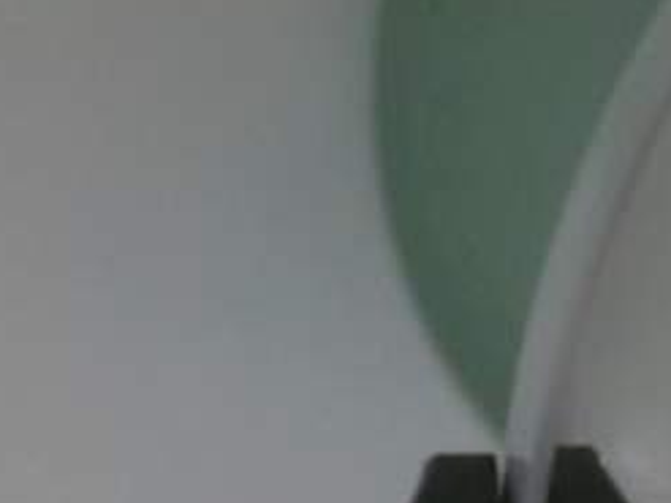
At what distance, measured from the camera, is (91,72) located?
0.210m

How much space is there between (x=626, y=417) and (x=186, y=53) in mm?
110

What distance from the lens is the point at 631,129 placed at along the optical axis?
13.8cm

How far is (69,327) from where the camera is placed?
0.218 m

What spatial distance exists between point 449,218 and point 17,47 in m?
0.077

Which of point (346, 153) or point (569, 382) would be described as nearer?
point (569, 382)

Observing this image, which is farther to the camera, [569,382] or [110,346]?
[110,346]

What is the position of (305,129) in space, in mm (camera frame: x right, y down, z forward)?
(-5, -21, 212)

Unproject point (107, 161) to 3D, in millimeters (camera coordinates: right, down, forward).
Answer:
(-38, -15, 213)

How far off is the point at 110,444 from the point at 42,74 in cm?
6.5

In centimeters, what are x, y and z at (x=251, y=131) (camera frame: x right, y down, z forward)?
(-1.4, -2.0, 21.2)

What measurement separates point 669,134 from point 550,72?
81mm

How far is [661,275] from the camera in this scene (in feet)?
0.410

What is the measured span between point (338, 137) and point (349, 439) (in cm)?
5.5

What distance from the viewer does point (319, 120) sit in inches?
8.32

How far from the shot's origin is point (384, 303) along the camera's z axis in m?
0.219

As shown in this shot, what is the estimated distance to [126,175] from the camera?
0.213 metres

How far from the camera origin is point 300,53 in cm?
20.9

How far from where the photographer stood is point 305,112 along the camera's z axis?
211mm

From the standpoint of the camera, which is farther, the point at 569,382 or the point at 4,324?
the point at 4,324

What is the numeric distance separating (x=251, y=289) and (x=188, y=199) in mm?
19
